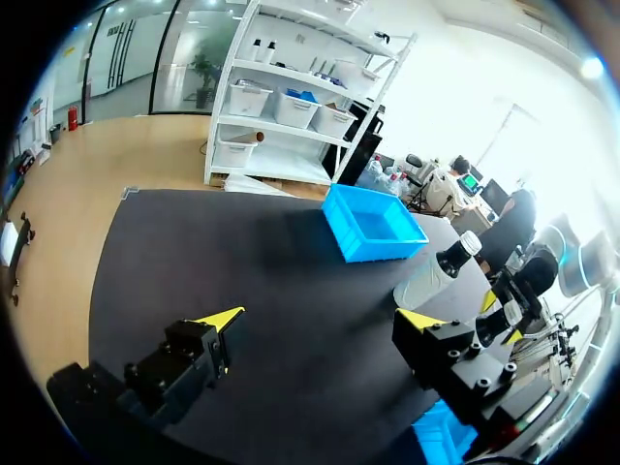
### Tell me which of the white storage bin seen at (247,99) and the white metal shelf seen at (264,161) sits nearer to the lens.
white storage bin

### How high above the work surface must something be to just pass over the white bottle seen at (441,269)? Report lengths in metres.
0.190

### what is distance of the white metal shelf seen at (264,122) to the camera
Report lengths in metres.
1.182

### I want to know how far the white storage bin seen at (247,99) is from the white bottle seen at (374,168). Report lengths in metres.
1.369

